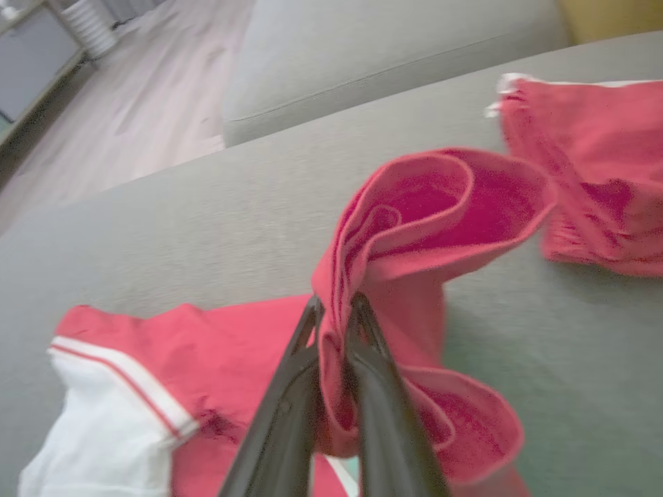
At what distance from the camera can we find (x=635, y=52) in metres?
0.322

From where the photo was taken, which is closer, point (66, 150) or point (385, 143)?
point (385, 143)

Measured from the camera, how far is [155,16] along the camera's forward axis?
2948 mm

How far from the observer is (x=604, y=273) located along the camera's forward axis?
19.4cm

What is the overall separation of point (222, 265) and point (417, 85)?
0.386 metres

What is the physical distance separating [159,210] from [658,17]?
61.6 centimetres

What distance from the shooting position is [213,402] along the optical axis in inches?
7.76

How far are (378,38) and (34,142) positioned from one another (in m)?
2.486

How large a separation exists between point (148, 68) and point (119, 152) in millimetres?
902

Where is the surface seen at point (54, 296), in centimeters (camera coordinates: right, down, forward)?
(-30.1, 5.2, 36.1)

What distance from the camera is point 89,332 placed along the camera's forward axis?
25.7cm

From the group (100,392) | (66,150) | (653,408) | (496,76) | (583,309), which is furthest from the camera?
(66,150)

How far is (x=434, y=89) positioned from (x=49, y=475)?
0.473 meters

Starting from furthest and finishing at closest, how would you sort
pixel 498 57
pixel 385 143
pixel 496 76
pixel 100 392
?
pixel 498 57 → pixel 496 76 → pixel 385 143 → pixel 100 392

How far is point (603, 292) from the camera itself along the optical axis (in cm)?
18.8

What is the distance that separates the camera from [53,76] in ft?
7.207

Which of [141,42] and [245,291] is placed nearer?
[245,291]

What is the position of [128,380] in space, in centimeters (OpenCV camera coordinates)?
(-13.4, 8.7, 21.6)

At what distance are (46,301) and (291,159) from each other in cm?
30.8

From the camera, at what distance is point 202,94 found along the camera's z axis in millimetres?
1574

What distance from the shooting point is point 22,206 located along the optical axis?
157.2 centimetres

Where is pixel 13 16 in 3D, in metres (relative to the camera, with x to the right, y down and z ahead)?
(-1.903, -1.396, 2.023)

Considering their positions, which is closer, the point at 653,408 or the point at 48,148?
the point at 653,408
